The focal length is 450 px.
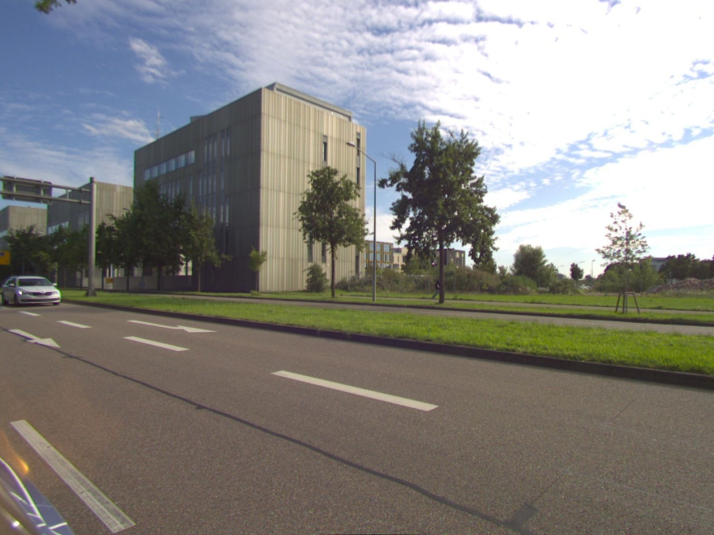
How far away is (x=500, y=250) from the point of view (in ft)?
84.7

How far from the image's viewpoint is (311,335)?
10.8 metres

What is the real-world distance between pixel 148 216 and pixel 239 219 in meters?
9.94

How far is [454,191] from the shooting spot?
24050 mm

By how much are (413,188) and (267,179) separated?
31.4 metres

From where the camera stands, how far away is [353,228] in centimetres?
3160

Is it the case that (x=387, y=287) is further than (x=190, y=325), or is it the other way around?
(x=387, y=287)

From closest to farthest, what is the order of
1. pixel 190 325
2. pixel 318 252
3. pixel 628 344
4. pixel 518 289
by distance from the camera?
1. pixel 628 344
2. pixel 190 325
3. pixel 518 289
4. pixel 318 252

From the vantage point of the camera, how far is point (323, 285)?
51.7 meters

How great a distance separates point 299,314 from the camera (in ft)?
47.2

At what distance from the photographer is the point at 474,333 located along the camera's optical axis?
9642 mm

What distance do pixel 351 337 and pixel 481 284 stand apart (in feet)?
167

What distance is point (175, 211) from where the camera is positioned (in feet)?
183

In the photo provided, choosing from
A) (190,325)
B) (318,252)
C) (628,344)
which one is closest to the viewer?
(628,344)

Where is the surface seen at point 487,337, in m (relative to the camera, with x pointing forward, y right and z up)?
(8.83, 2.62, -1.36)

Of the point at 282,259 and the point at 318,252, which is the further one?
the point at 318,252

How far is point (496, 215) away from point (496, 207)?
80 cm

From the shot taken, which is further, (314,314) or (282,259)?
(282,259)

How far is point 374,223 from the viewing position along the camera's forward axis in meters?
30.5

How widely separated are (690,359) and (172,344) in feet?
31.6

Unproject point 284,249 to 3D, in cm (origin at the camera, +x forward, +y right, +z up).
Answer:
(5453, -871, 212)

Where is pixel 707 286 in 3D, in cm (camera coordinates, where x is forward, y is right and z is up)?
(5412, 4398, -236)

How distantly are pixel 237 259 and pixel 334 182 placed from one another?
2684 cm
